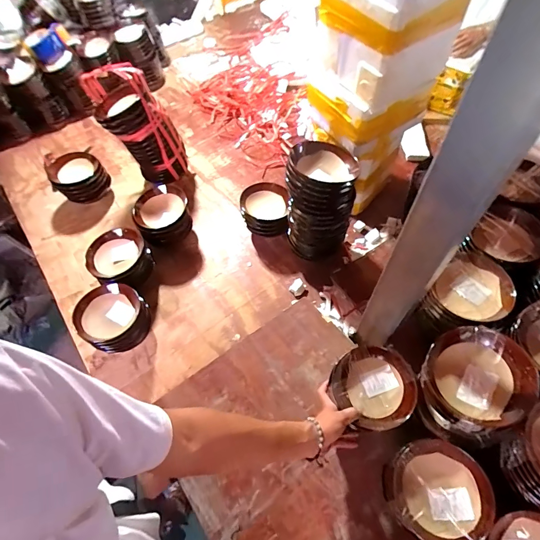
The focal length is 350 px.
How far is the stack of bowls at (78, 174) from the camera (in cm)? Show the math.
Endpoints: (47, 177), (111, 177)
True span ≈ 21.9 cm
Apparent span = 111 - 47 = 64 px
Distance = focal length * true span / apparent span = 350 * 21.9 / 64 = 119.8 cm
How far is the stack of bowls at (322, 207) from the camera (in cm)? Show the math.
Endpoints: (323, 141), (309, 260)
True span ≈ 31.6 cm
Apparent span = sqrt((323 - 309)^2 + (260 - 141)^2) = 120 px
Distance = focal length * true span / apparent span = 350 * 31.6 / 120 = 92.2 cm
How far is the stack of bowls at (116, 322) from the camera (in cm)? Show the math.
Endpoints: (71, 317), (152, 317)
True span ≈ 21.2 cm
Apparent span = 152 - 71 = 81 px
Distance = focal length * true span / apparent span = 350 * 21.2 / 81 = 91.6 cm
